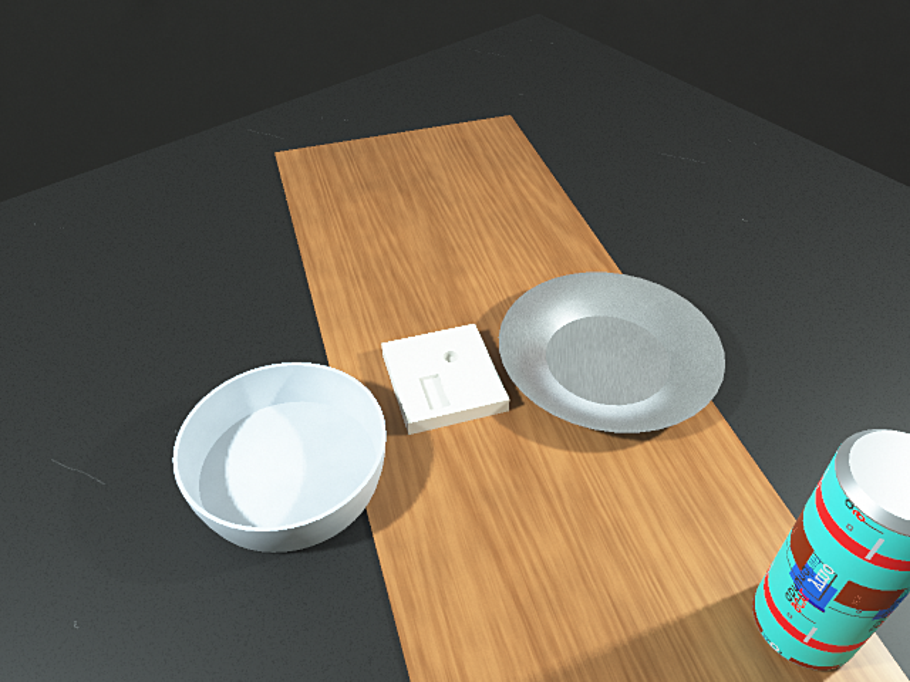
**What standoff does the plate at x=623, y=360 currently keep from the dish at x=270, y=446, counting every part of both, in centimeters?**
9.0

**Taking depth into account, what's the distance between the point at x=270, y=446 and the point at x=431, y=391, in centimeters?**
10.8

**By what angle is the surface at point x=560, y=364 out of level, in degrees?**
0

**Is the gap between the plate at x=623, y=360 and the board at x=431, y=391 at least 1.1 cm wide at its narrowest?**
no

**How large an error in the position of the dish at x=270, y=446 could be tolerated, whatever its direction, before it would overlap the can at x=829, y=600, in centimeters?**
21.3

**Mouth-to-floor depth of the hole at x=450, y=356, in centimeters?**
0.6

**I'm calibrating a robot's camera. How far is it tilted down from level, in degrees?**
45

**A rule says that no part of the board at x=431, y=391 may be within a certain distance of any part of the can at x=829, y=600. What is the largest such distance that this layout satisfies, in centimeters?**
18.0

